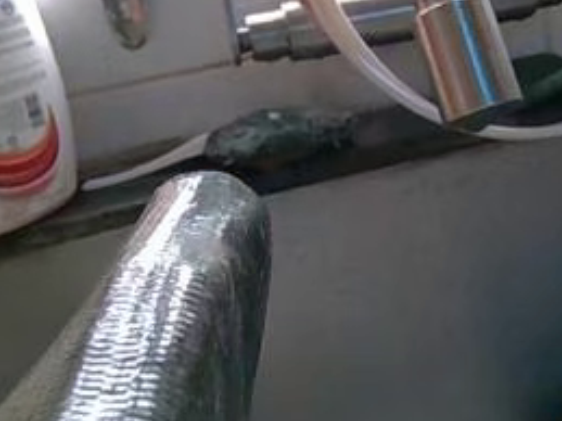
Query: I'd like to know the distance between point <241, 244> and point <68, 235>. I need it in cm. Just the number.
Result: 34.3
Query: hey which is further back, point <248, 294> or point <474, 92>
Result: point <474, 92>
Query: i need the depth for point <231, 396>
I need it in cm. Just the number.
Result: 7.9
